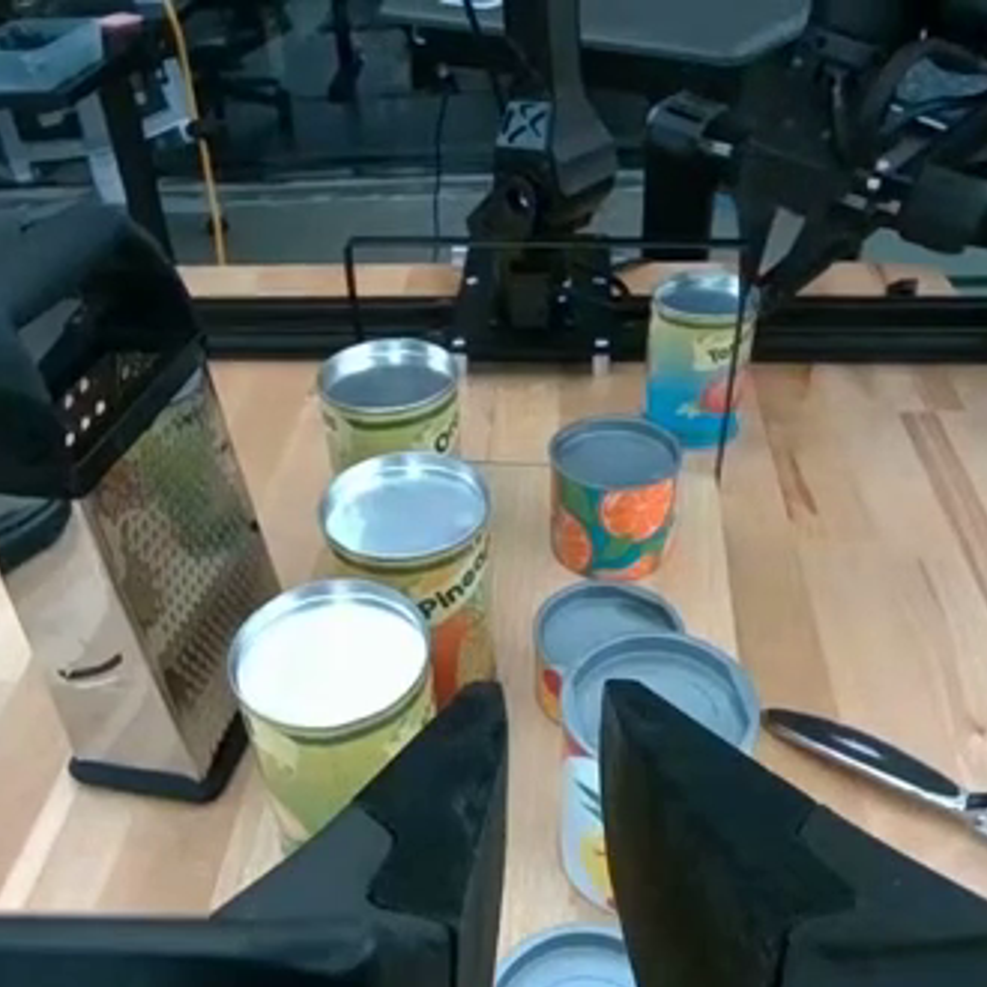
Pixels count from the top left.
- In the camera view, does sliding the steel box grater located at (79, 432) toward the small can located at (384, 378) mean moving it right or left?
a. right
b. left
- a.
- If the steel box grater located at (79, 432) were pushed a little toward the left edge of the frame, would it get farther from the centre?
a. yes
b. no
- a.
